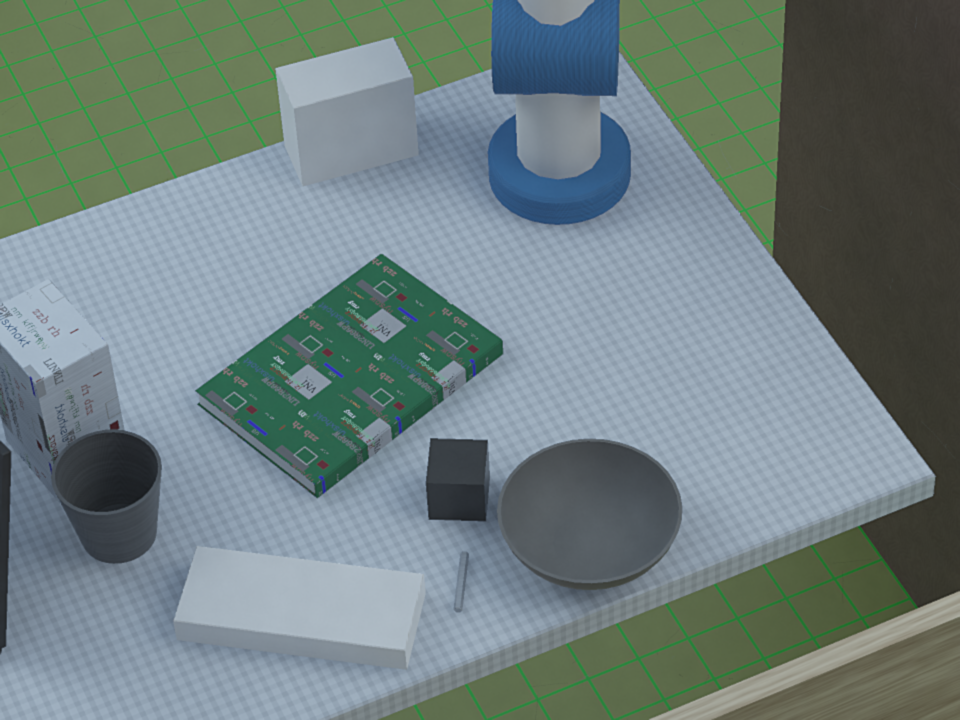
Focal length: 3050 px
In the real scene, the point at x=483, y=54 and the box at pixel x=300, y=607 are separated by 5 ft, point to point.
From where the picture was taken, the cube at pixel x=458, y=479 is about 8 ft away.
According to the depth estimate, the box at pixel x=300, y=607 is 8 ft from the camera.
